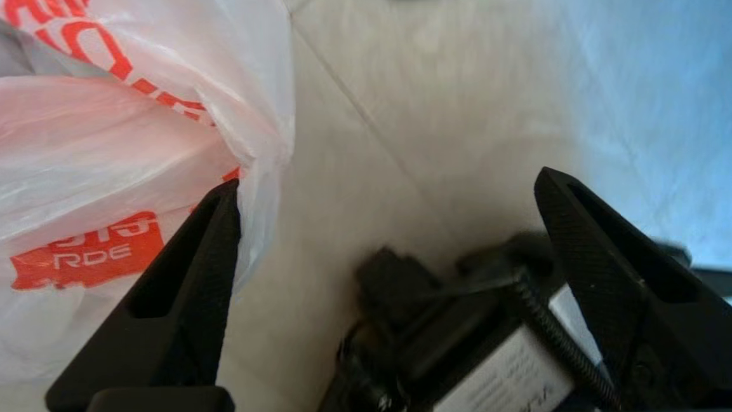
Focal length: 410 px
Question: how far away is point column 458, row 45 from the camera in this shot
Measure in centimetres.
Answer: About 52.6 centimetres

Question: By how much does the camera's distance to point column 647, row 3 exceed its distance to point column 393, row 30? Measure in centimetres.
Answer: About 13.6 centimetres

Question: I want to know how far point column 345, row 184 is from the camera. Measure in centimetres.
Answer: About 50.7 centimetres

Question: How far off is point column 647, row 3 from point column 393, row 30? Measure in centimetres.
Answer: About 42.4 centimetres

